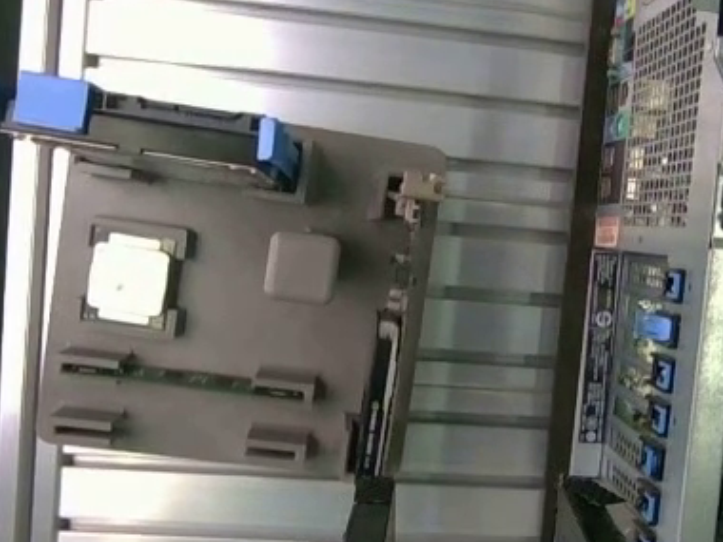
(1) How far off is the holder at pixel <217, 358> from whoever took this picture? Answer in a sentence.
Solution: From the viewpoint of this photo, the holder at pixel <217, 358> is 46.3 cm away.
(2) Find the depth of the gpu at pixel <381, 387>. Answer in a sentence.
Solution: The z-distance from the camera to the gpu at pixel <381, 387> is 39.0 cm.
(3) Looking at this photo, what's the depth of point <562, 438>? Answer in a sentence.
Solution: The distance between the lens and point <562, 438> is 45.9 cm.
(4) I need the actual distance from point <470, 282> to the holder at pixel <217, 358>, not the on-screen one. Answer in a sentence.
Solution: A string stretched from point <470, 282> to the holder at pixel <217, 358> would measure 16.1 cm.
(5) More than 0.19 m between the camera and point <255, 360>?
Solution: yes
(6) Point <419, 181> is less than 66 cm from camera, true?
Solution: yes
